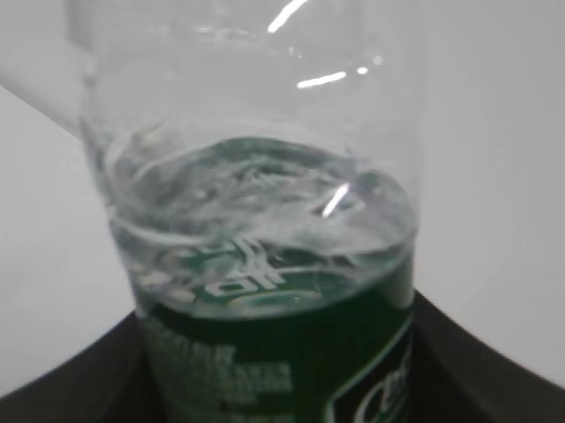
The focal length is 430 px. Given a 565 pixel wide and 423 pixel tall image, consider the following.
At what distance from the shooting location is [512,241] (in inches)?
14.60

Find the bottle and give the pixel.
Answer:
(255, 246)

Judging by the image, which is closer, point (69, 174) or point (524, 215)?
point (524, 215)

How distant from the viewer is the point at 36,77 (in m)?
0.620

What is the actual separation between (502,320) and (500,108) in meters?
0.182

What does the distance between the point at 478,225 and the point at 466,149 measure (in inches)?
2.66

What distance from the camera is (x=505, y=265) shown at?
1.232 ft

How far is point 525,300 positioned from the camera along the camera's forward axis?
376 mm

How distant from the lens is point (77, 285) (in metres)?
0.431

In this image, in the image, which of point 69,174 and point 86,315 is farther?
point 69,174

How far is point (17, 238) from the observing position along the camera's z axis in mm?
450

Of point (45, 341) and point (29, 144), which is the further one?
point (29, 144)

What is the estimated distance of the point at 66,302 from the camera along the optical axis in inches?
16.15

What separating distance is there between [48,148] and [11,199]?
129mm

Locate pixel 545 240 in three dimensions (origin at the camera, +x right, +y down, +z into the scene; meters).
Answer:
(0.218, 0.037, 0.365)

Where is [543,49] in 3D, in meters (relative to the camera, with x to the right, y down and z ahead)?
(0.197, -0.111, 0.331)

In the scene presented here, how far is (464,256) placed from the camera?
1.249 ft

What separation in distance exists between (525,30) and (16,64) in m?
0.633
